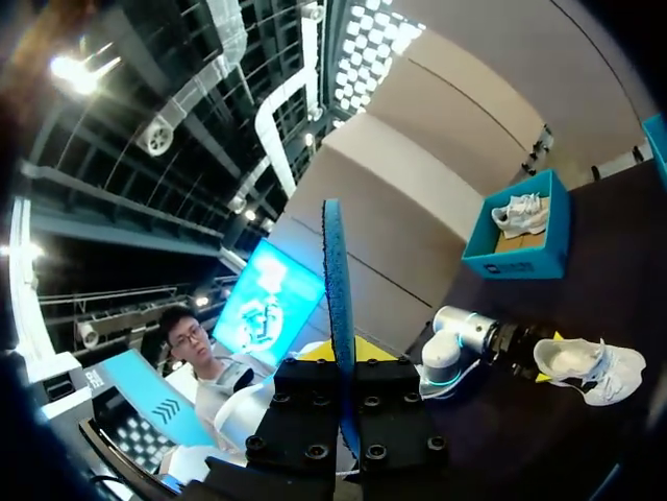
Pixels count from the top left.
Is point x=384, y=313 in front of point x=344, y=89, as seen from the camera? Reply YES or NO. YES
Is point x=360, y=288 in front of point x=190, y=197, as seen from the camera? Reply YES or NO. YES
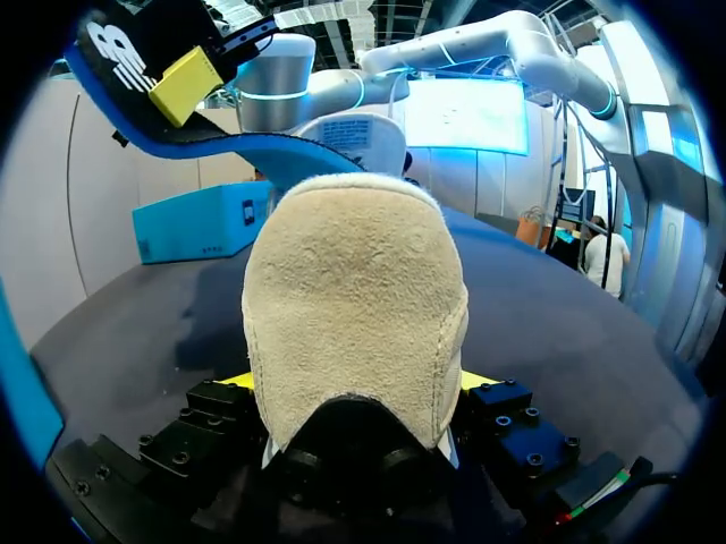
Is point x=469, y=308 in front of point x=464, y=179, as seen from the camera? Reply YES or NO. YES
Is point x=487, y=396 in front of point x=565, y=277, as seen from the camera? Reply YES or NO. YES
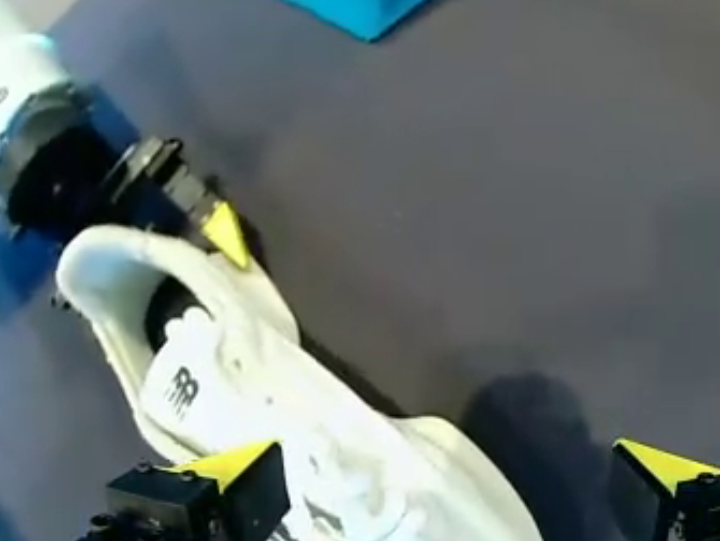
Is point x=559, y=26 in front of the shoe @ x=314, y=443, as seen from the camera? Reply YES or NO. NO
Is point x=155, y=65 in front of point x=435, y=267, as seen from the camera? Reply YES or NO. NO
